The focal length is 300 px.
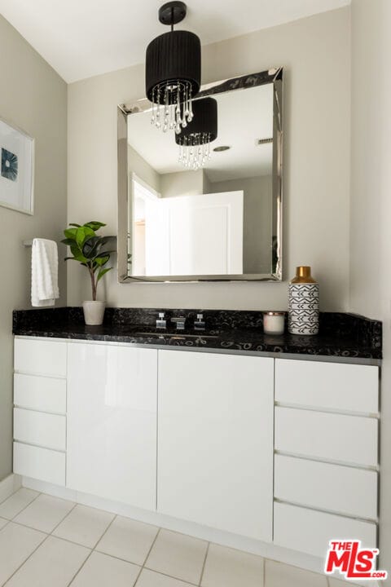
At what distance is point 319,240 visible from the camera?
153 centimetres

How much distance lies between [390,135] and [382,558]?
4.70ft

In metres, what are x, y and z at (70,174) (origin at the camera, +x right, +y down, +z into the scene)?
(-0.84, -0.80, 1.99)

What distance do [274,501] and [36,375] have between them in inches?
49.0

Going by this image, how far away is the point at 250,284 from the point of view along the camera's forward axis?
164 centimetres

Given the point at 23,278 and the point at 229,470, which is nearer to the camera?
the point at 229,470

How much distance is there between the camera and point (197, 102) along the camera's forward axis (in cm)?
168

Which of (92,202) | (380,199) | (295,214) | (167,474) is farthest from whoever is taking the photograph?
(92,202)

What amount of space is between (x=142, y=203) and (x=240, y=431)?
136 centimetres

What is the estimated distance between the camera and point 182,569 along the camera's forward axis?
3.77 ft

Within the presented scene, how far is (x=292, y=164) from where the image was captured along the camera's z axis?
1.57m

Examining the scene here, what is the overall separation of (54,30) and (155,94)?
705mm

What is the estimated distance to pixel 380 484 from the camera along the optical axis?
1.02 meters

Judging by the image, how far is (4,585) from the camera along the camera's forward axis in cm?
107

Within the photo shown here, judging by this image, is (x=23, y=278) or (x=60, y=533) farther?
(x=23, y=278)

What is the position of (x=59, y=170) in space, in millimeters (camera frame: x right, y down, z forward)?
(-886, -801, 1930)

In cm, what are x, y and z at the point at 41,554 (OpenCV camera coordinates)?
(-62, 106, 120)

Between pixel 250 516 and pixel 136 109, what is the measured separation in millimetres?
2180

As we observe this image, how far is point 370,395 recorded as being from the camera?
102 cm

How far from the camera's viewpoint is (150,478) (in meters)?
1.31

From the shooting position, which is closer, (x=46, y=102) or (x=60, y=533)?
(x=60, y=533)

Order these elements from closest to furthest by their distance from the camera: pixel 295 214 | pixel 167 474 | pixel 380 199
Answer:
pixel 380 199, pixel 167 474, pixel 295 214

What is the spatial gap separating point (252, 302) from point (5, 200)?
4.63 ft
